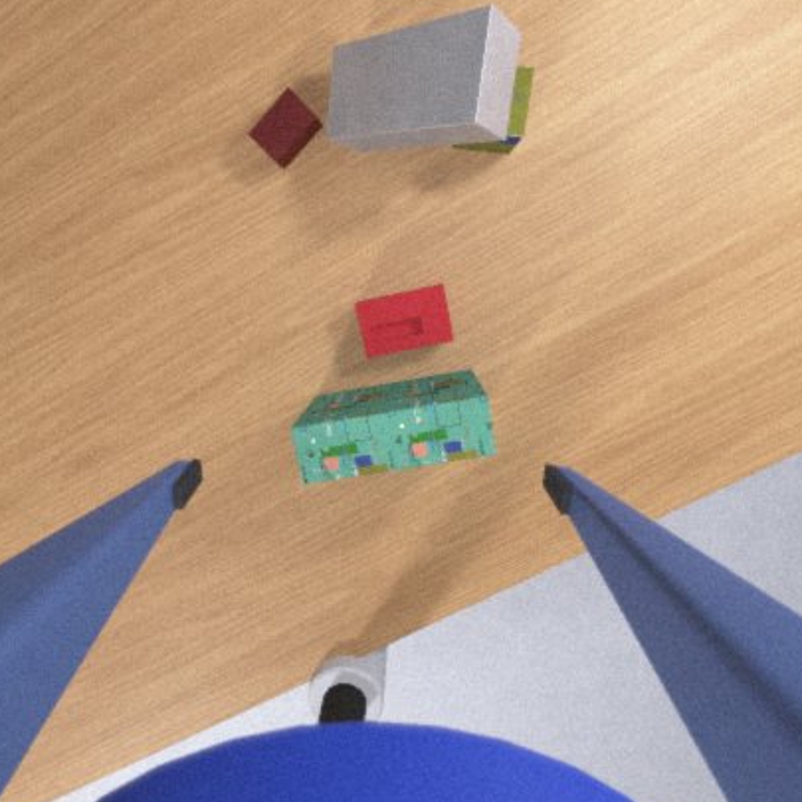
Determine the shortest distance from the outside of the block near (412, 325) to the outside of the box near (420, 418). 3.4cm
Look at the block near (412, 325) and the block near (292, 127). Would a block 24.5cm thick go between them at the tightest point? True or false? False
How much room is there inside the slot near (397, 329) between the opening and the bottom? 0.8cm
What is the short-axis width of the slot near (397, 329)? 1.6cm
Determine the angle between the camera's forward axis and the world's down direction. 14°
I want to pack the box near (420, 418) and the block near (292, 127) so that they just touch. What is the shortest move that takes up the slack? 23.1cm
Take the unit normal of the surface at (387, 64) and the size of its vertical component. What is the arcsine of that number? 53°
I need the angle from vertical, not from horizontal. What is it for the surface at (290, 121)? 90°
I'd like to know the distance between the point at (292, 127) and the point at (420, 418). 29.1cm
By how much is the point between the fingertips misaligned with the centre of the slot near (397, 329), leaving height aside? 0.7cm
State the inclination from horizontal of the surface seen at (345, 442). 0°
